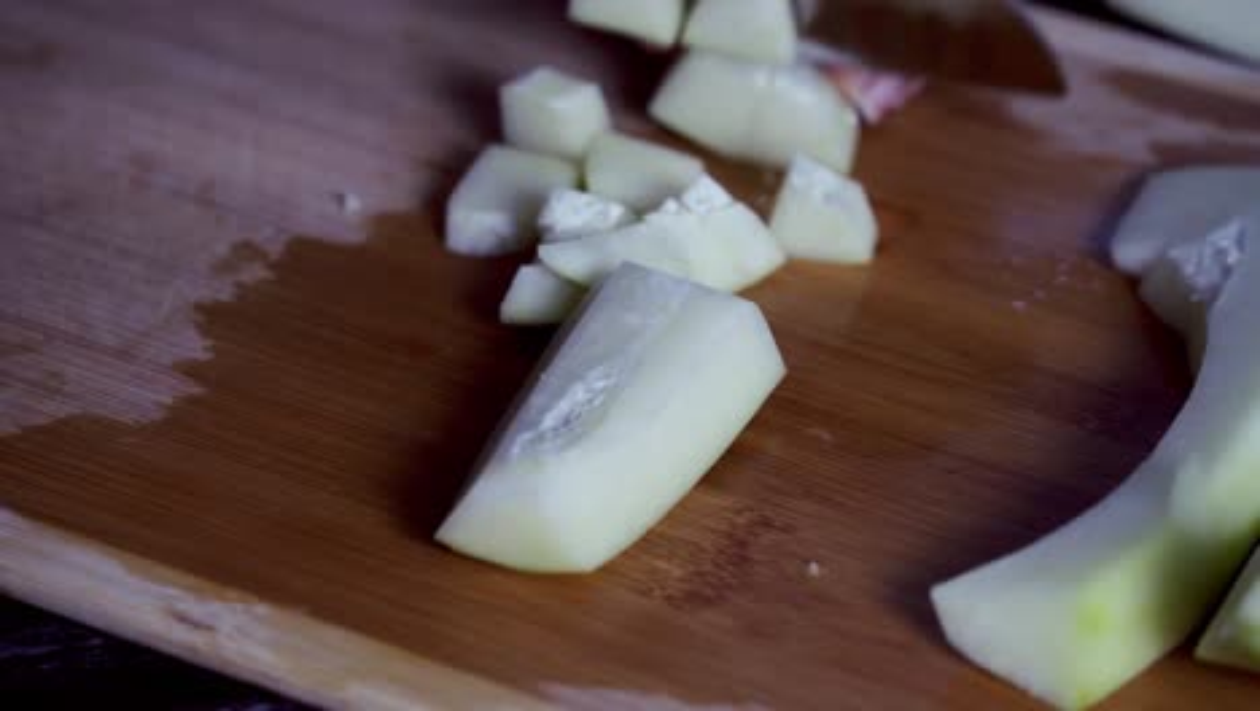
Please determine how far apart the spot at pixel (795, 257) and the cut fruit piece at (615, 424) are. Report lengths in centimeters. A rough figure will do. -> 9 centimeters.
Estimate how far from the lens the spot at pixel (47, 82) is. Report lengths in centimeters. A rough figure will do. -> 53 centimeters.
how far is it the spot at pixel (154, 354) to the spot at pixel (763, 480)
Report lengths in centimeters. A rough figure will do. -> 12 centimeters.
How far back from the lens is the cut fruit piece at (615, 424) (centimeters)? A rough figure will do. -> 42 centimeters.
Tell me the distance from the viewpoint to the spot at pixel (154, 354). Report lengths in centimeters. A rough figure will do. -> 46 centimeters.
